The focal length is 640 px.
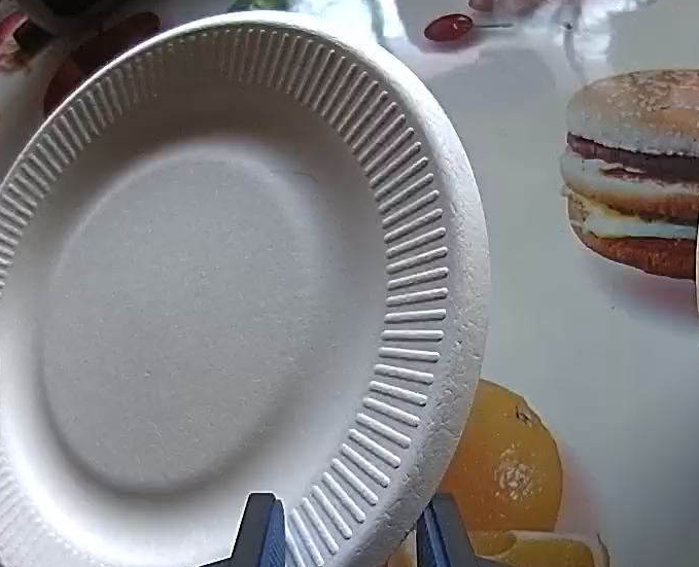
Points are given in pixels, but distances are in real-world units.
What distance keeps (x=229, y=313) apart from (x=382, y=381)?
48mm

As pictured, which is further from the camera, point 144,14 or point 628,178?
point 144,14

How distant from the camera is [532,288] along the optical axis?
173mm

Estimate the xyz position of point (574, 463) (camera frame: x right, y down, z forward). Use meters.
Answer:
(0.057, 0.044, 0.147)

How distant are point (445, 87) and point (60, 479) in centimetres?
18.2

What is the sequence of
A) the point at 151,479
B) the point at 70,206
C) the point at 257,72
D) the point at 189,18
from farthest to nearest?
1. the point at 189,18
2. the point at 70,206
3. the point at 257,72
4. the point at 151,479

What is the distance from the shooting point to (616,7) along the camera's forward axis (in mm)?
213

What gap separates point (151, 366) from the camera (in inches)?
6.38

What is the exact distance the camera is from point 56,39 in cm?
37.4

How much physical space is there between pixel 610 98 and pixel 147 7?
0.272 meters

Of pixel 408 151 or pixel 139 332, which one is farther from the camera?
pixel 139 332

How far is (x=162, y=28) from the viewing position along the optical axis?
318mm

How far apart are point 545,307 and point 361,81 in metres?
0.078

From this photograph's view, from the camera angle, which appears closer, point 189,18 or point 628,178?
point 628,178

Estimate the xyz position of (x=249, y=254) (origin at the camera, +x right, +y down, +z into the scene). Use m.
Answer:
(-0.026, -0.008, 0.161)

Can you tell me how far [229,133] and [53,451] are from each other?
0.346ft

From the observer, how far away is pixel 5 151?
328 millimetres

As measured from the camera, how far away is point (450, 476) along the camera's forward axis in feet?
0.517

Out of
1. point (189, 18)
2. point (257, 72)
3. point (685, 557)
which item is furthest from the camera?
point (189, 18)

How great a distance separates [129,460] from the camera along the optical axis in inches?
6.09

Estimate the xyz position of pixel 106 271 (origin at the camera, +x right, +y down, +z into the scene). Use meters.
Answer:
(-0.073, -0.005, 0.182)

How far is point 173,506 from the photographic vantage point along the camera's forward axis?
14.5 cm

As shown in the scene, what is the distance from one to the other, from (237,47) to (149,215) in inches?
2.19
